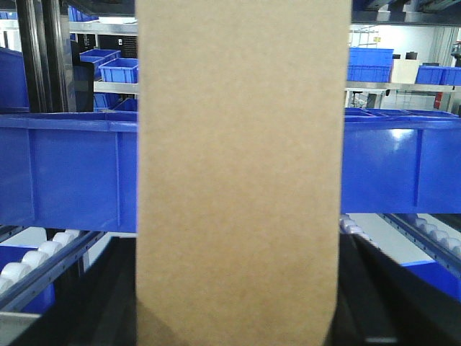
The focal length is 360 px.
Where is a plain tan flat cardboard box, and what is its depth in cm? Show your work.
Pixel: (241, 165)
Endpoints: (138, 173), (341, 173)
Span in the image = 341 - 138 = 203 px
Real span: about 4.8 cm
Distance from the camera = focal length * real span / span in the image = 360 * 4.8 / 203 = 8.5 cm
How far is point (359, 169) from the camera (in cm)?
62.8
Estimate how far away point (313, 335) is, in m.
0.088
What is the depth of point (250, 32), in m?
0.081
